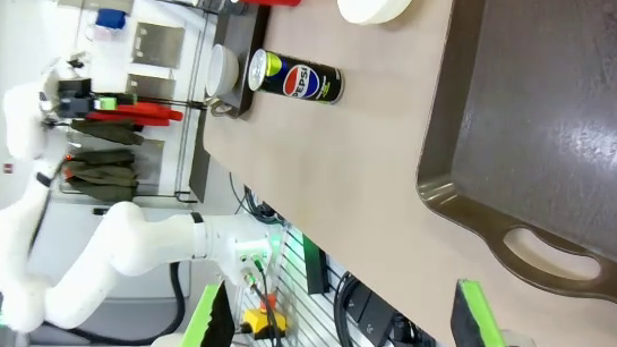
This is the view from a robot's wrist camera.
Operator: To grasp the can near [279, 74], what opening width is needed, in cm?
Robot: 4.8 cm
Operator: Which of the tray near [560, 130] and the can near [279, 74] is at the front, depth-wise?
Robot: The tray
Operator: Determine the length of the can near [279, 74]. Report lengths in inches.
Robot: 4.9 in
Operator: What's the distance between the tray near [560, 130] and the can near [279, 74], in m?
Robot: 0.324 m
